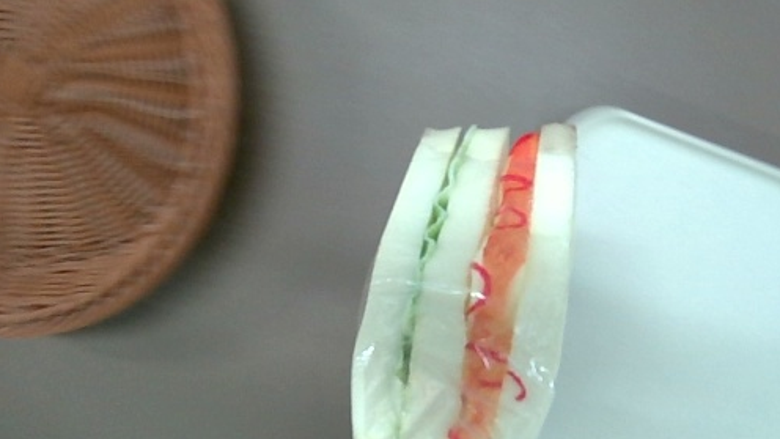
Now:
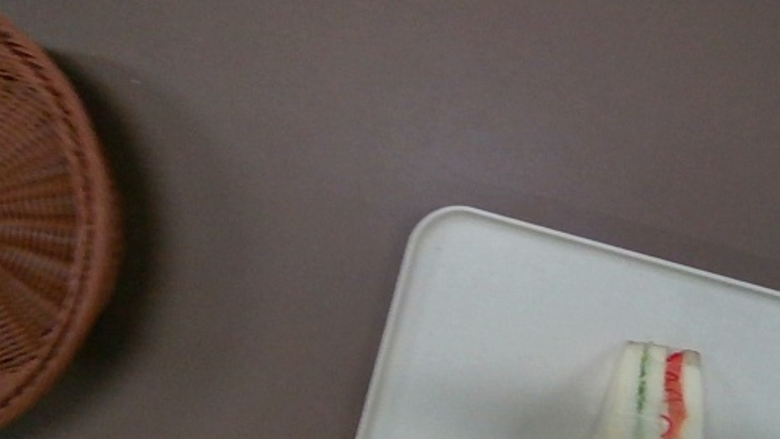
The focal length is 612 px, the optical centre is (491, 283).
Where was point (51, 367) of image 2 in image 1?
[171, 257]
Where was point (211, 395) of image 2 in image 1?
[326, 294]
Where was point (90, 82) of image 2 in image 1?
out of view
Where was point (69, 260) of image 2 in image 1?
[169, 136]
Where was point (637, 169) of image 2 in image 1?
out of view
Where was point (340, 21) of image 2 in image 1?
out of view
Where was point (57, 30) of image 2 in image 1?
out of view
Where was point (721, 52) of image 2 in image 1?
out of view
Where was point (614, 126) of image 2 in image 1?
out of view
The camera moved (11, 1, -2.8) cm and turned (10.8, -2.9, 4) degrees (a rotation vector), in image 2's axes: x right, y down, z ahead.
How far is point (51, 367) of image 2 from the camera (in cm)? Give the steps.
Same point in image 1: (171, 257)
Lens distortion: small
Without the rotation = (171, 257) rotated by (-10.8, 2.9, -4) degrees = (209, 393)
Shift in x = 209 - 51 = 158 px
Pixels from centre = 209 - 491 = -282 px
Depth = (focal length × move right - pixels from centre × move ahead) / shift = (612 × 11 - (-282) × (-2.8)) / 158 = (6732 - 789.6) / 158 = 5942.4 / 158 = 37.6 cm
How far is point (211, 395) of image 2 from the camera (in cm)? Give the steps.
Same point in image 1: (326, 294)
Lens distortion: small
Without the rotation = (326, 294) rotated by (-10.8, 2.9, -4) degrees = (361, 421)
Shift in x = 361 - 211 = 150 px
Pixels from centre = 361 - 491 = -130 px
Depth = (focal length × move right - pixels from centre × move ahead) / shift = (612 × 11 - (-130) × (-2.8)) / 150 = (6732 - 364) / 150 = 6368 / 150 = 42.5 cm
